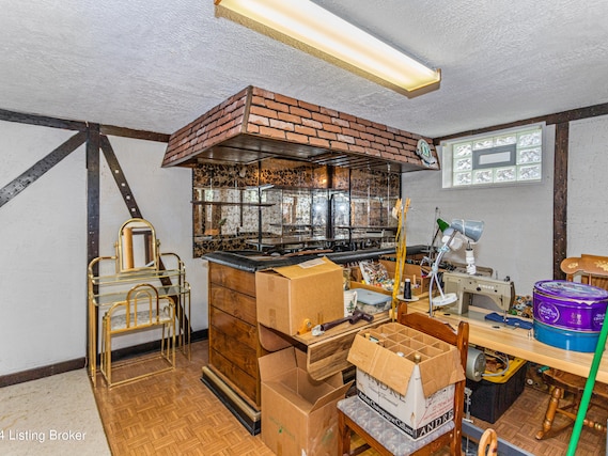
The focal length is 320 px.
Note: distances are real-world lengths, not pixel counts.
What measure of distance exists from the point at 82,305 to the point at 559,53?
4.45 meters

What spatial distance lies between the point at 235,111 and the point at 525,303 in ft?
10.6

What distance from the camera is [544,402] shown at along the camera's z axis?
2668 millimetres

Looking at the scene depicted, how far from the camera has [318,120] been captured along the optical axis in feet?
9.22

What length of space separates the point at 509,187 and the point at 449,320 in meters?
2.04

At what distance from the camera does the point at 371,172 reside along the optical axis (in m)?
4.50

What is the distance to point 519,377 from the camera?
2.74m

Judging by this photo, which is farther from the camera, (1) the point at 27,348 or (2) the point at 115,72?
(1) the point at 27,348

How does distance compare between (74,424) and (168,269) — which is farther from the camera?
(168,269)

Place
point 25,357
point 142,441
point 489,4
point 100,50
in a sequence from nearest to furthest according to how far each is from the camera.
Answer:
1. point 489,4
2. point 100,50
3. point 142,441
4. point 25,357

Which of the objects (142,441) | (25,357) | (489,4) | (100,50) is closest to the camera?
(489,4)

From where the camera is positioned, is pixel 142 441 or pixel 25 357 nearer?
pixel 142 441

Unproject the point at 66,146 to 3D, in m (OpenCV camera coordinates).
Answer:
(-2.33, -0.80, 3.17)

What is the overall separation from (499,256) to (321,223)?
7.21ft

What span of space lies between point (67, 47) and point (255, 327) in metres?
2.07

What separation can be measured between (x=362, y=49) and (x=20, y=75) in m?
2.29

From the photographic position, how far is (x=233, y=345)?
102 inches

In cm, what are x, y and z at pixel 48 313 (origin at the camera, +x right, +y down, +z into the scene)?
(-248, 83, 314)

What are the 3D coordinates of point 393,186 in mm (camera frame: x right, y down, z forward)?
(1289, -597, 4559)

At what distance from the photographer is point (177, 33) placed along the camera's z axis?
169 cm

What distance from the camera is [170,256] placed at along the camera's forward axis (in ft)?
12.3

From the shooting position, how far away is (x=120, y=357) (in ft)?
11.5

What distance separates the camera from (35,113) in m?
2.99
